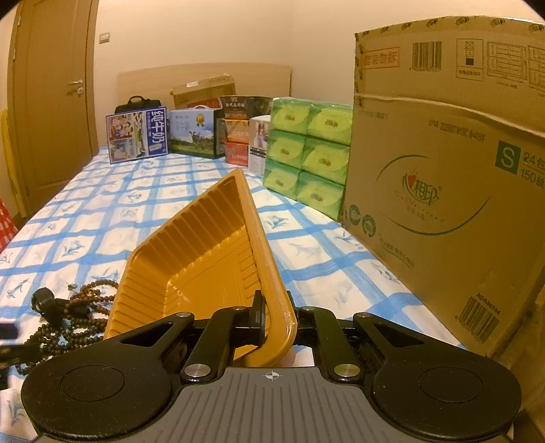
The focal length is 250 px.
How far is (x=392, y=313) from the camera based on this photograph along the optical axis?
0.307 m

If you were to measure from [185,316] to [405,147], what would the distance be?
355 millimetres

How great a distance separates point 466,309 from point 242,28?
2.128 metres

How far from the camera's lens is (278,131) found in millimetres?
624

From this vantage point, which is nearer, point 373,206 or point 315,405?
point 315,405

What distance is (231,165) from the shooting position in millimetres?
913

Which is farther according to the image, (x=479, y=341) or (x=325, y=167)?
(x=325, y=167)

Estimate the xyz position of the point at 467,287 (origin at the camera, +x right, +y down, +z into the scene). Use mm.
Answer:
(243, 66, 245)

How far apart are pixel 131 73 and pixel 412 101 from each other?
191.3 centimetres

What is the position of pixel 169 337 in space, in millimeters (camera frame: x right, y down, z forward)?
(-32, 32, 70)

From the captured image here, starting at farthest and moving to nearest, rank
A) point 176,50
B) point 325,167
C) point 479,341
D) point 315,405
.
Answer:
1. point 176,50
2. point 325,167
3. point 479,341
4. point 315,405

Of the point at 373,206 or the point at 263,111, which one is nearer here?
the point at 373,206

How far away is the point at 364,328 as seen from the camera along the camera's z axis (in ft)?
0.252

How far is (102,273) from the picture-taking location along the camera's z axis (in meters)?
0.354

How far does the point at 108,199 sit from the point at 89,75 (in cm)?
158.3

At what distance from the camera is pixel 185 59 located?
4.830 feet

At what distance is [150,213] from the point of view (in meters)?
0.545

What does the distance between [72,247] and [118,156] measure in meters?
0.709

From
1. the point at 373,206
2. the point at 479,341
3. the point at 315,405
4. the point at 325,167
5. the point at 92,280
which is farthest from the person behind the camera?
the point at 325,167

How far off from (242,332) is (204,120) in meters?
0.998

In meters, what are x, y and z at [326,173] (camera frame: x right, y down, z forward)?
(0.118, -0.135, 0.543)

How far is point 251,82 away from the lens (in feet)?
5.555

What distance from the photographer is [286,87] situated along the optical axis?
181.1 centimetres
